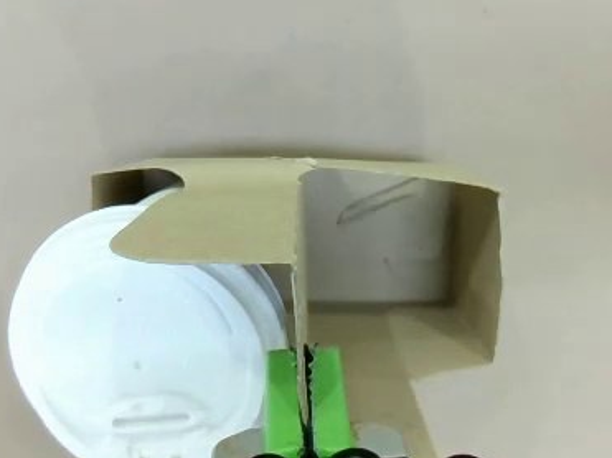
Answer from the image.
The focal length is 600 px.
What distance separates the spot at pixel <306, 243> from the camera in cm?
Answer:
38.4 centimeters
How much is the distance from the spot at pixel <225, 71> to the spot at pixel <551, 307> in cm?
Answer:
27.8 centimeters
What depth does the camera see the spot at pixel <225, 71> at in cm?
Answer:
36.2 centimeters
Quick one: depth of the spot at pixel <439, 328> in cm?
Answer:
36.6 centimeters
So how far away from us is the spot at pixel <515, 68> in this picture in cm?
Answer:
37.5 centimeters
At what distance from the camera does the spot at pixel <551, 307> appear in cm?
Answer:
40.5 centimeters
